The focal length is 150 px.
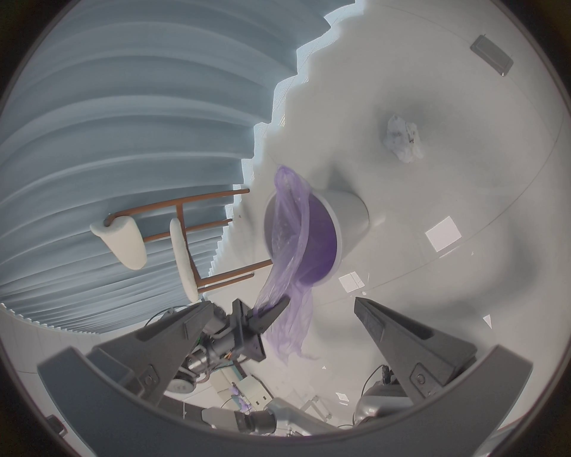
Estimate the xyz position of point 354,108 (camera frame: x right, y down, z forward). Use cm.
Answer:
(20.4, -35.3, 35.8)

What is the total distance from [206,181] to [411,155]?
78.3cm

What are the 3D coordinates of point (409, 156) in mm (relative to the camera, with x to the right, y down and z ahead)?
(298, -172, 286)

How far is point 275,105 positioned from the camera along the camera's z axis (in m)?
0.55

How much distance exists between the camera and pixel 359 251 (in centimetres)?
43.5

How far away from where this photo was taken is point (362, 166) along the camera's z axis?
40.0 cm

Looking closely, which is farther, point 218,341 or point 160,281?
point 160,281

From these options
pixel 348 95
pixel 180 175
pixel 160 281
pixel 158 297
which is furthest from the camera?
pixel 158 297

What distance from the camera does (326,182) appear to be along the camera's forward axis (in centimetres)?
49.8

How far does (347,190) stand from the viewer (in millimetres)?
452

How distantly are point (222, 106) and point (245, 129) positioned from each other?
203 mm

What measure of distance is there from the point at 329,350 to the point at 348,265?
433 mm

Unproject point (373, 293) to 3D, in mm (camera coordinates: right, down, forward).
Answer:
(272, 201, 415)

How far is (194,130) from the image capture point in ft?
1.59

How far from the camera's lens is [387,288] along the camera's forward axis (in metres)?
0.38

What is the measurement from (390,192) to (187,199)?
78.1cm

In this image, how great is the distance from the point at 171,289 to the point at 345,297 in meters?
2.00

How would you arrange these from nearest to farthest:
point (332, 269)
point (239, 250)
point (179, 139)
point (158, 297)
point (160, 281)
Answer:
point (332, 269)
point (179, 139)
point (239, 250)
point (160, 281)
point (158, 297)

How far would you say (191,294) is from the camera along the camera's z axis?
1.651ft

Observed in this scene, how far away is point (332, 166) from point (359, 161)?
0.09 meters

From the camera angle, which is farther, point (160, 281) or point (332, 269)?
point (160, 281)

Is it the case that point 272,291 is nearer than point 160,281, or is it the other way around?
point 272,291

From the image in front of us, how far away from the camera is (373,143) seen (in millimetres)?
360
